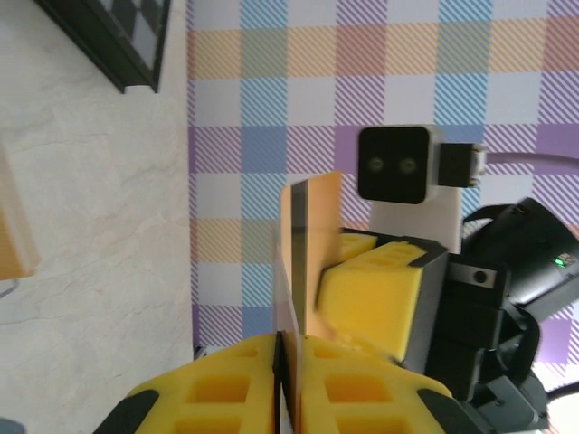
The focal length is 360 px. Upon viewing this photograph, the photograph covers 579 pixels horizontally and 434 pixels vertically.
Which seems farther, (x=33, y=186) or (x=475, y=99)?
(x=475, y=99)

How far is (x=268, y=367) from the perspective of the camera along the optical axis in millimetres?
70

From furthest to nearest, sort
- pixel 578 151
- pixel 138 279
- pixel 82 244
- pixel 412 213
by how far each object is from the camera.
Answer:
pixel 578 151 → pixel 138 279 → pixel 82 244 → pixel 412 213

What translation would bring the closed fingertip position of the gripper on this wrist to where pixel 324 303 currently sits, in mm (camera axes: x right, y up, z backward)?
(13, 6, -31)

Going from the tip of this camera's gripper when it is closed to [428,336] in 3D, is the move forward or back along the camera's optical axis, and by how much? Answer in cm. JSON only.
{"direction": "forward", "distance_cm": 5.4}

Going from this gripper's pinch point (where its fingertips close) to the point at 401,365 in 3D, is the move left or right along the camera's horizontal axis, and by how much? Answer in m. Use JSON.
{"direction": "right", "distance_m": 0.041}

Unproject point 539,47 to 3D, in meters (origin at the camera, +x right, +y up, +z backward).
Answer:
(0.438, 0.293, -0.603)

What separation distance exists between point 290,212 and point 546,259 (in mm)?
195

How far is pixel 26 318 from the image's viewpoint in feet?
0.90

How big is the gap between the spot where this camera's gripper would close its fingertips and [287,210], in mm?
40

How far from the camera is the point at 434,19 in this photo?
617 millimetres

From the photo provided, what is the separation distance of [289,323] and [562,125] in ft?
2.45

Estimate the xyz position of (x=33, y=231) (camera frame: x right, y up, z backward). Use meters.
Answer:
(-0.200, -0.010, -0.279)

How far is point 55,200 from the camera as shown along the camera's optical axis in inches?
11.95

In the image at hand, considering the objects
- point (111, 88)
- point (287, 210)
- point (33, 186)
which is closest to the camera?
point (287, 210)

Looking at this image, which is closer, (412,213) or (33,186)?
(412,213)

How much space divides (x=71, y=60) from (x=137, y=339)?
1.062 ft

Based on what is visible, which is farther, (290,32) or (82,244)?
(290,32)

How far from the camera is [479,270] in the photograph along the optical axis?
0.17 metres

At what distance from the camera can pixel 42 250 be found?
291mm

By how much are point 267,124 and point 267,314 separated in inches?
14.63

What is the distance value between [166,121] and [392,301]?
0.48 meters

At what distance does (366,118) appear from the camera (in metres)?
0.65

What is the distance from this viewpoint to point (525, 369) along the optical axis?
0.24 m

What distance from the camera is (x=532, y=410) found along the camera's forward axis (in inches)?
9.23

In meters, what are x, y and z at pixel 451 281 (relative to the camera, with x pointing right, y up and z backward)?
(0.085, -0.032, -0.180)

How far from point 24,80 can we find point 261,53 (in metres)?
0.46
